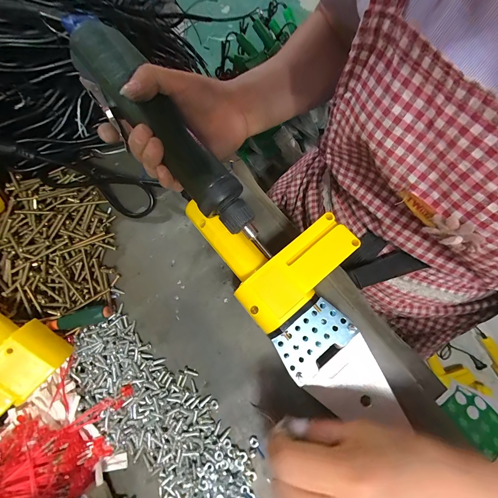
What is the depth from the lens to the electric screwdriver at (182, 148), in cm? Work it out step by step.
Opposite edges: (78, 15), (269, 259)
Real span across the view ~ 26.9 cm
Apparent span = sqrt((269 - 78)**2 + (259 - 15)**2) = 310 px
Focal length ~ 250 px
Depth = focal length * real span / apparent span = 250 * 26.9 / 310 = 21.7 cm
